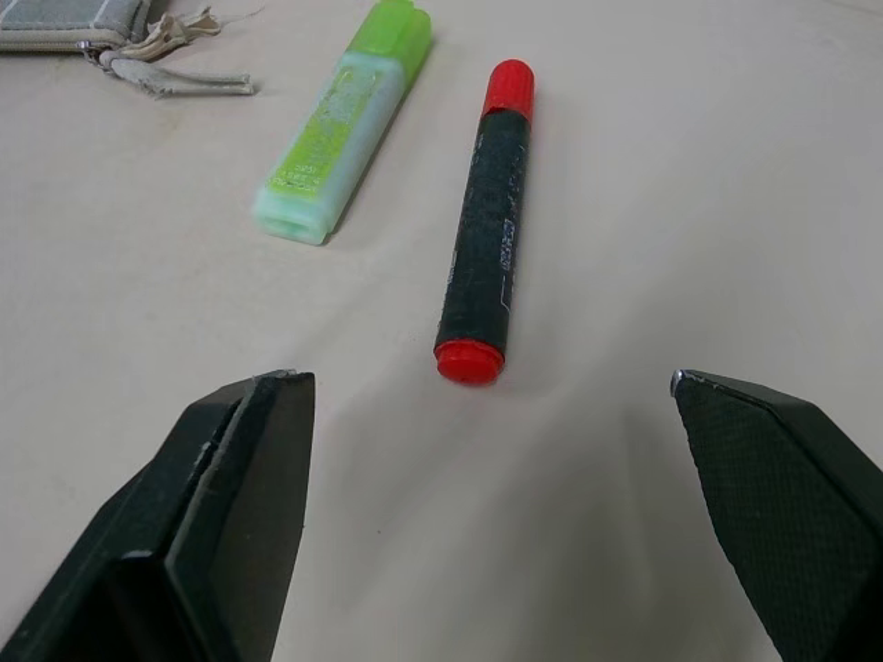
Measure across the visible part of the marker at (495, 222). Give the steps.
Physical span ≈ 1.5 cm
Edges: (460, 218), (518, 226)
Span in pixels = √((518 - 460)² + (226 - 218)²) = 59 px
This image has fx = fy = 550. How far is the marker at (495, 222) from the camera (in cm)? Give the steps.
Distance = focal length × physical span / span in pixels = 550 × 1.5 / 59 = 14.0 cm
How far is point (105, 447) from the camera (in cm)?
12.6
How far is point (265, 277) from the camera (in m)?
0.151
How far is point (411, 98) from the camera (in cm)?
18.7
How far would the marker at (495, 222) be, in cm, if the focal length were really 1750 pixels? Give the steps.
Distance = focal length × physical span / span in pixels = 1750 × 1.5 / 59 = 44.5 cm
